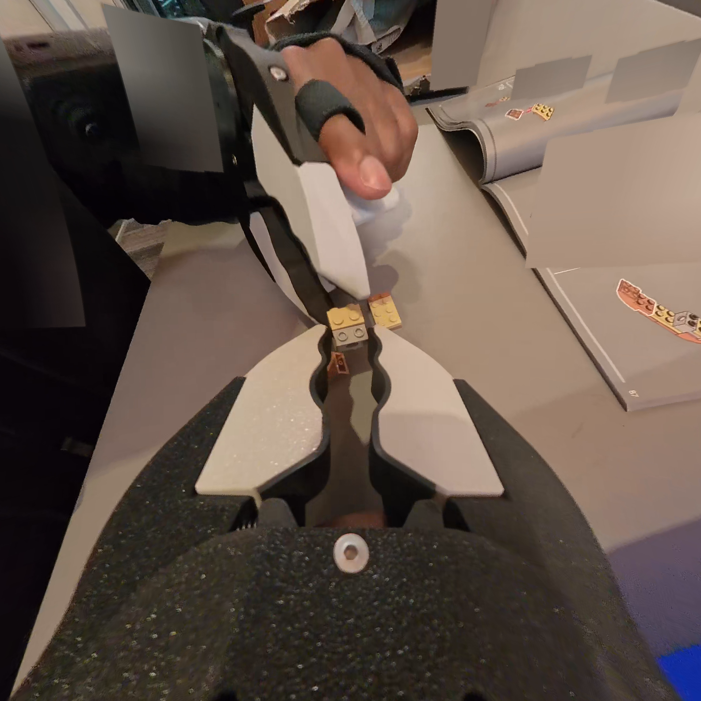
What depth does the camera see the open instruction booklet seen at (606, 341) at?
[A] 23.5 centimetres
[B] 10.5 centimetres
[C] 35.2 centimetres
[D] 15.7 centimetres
D
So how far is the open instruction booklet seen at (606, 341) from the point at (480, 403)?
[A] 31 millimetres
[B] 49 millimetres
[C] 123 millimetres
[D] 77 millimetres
C
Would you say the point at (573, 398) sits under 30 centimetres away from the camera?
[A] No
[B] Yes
B
